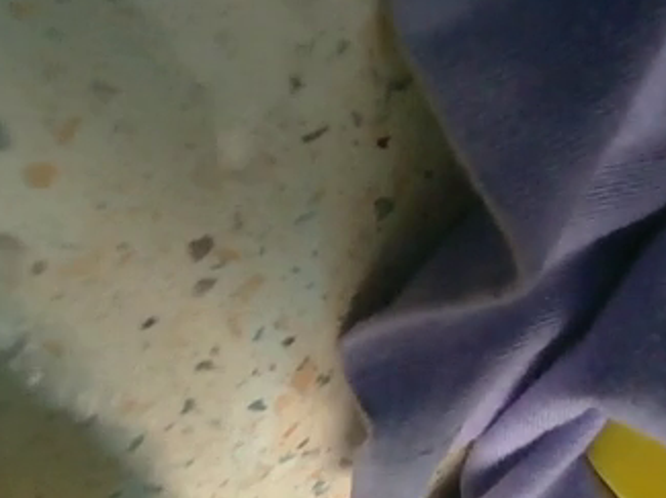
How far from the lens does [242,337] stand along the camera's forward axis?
0.079 m

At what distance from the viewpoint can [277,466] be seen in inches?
3.88

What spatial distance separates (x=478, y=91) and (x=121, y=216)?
0.106ft

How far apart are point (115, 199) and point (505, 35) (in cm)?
3.5

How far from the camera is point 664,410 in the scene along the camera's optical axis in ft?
0.329

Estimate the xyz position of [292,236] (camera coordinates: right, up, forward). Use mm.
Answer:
(-4, 1, 74)

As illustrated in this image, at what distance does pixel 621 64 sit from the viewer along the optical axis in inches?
2.92

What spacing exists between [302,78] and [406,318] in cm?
3.2

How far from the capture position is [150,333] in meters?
0.071

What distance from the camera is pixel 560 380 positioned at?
4.22 inches

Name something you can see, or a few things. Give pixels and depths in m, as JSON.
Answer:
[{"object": "shirt", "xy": [636, 203], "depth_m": 0.095}]

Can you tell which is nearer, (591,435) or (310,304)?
(310,304)

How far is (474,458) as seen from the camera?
12.6 centimetres

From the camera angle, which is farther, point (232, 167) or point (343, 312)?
point (343, 312)

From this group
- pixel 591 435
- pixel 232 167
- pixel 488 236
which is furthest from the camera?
pixel 591 435

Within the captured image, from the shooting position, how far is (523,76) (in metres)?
0.072

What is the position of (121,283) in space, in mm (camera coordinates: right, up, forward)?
(-18, -3, 66)
